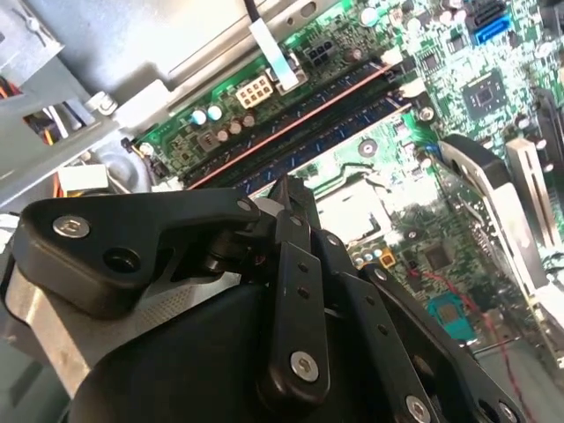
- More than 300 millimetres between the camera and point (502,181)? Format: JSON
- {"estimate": false}
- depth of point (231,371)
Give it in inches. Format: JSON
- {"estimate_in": 2.5}
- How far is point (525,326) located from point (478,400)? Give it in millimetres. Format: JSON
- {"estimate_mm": 196}
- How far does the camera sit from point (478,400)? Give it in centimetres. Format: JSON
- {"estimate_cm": 7.7}
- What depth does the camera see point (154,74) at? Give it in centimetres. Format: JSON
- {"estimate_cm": 21.4}
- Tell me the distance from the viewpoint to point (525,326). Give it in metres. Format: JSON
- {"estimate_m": 0.229}
